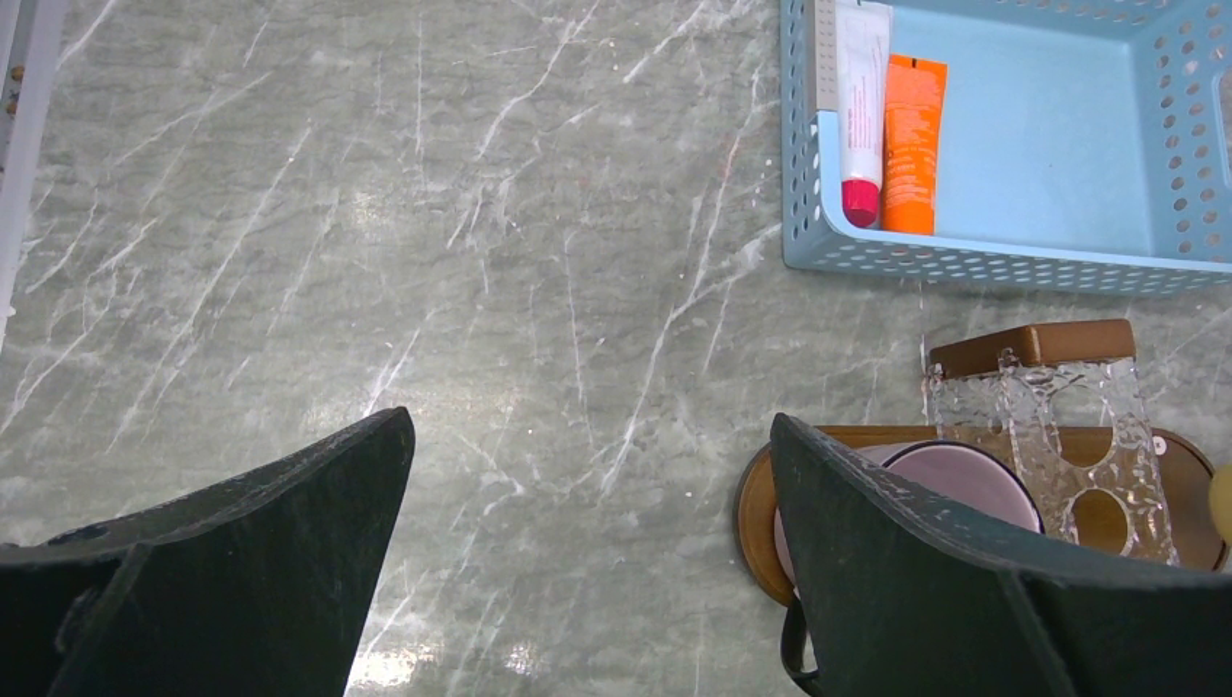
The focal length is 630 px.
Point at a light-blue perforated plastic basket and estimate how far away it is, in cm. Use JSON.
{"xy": [1004, 265], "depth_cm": 33.5}
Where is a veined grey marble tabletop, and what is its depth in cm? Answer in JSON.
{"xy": [438, 262], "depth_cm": 35.0}
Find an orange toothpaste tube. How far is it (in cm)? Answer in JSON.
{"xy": [914, 144], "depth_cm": 37.9}
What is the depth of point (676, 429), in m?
0.36
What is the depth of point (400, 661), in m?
0.32
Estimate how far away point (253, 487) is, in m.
0.10
